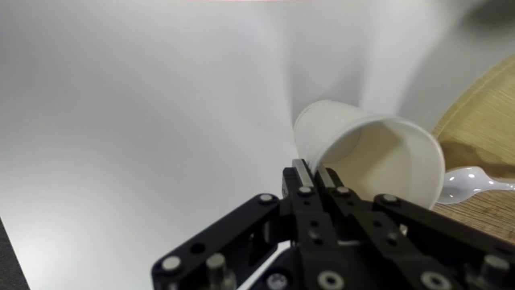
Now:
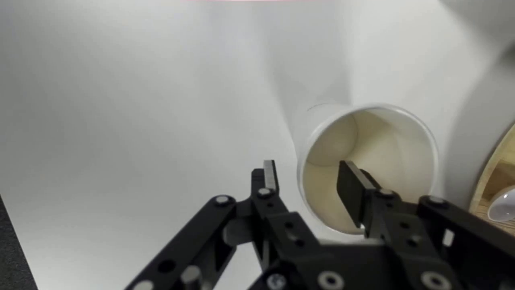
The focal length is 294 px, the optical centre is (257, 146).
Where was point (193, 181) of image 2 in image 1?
[132, 126]
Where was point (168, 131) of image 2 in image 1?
[107, 72]
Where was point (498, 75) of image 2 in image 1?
[459, 40]
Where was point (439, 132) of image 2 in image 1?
[389, 100]
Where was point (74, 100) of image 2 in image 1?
[16, 31]
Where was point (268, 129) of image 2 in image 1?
[206, 79]
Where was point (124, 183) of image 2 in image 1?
[67, 120]
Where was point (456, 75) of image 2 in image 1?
[410, 36]
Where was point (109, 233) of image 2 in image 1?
[54, 168]
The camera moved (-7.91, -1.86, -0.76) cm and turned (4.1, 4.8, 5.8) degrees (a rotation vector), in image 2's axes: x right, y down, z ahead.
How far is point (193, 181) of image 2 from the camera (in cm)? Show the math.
Match in image 1: (132, 126)
Lens distortion: small
With the camera's turn undone = (132, 126) rotated by (-4.1, -4.8, -5.8) degrees = (102, 161)
Parallax in x = 102 − 193 = -91 px
Pixels from centre = 102 − 257 = -155 px
Depth = (focal length × move right − pixels from centre × move ahead) ÷ parallax = (294 × (-7.91) − (-155) × (-0.76)) ÷ (-91) = (-2325.54 − 117.8) ÷ (-91) = -2443.34 ÷ (-91) = 26.8 cm
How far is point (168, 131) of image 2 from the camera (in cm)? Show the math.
Match in image 1: (107, 72)
Lens distortion: small
With the camera's turn undone = (107, 72) rotated by (-4.1, -4.8, -5.8) degrees = (71, 108)
Parallax in x = 71 − 168 = -97 px
Pixels from centre = 71 − 257 = -186 px
Depth = (focal length × move right − pixels from centre × move ahead) ÷ parallax = (294 × (-7.91) − (-186) × (-0.76)) ÷ (-97) = (-2325.54 − 141.36) ÷ (-97) = -2466.9 ÷ (-97) = 25.4 cm
